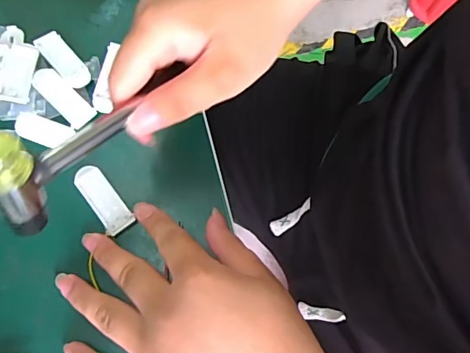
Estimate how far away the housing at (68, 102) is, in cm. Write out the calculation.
Edge pixels: (36, 71), (87, 122)
Real size ≈ 5.6 cm
Size in pixels = sqrt((87 - 36)^2 + (122 - 71)^2) = 72 px
Focal length ≈ 460 px
Distance from the camera = focal length * real size / size in pixels = 460 * 5.6 / 72 = 35.8 cm
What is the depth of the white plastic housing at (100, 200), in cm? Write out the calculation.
Edge pixels: (79, 168), (124, 229)
Real size ≈ 5.4 cm
Size in pixels = sqrt((124 - 79)^2 + (229 - 168)^2) = 76 px
Distance from the camera = focal length * real size / size in pixels = 460 * 5.4 / 76 = 32.7 cm
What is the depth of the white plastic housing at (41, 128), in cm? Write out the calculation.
Edge pixels: (16, 118), (69, 138)
Real size ≈ 4.3 cm
Size in pixels = sqrt((69 - 16)^2 + (138 - 118)^2) = 57 px
Distance from the camera = focal length * real size / size in pixels = 460 * 4.3 / 57 = 34.7 cm
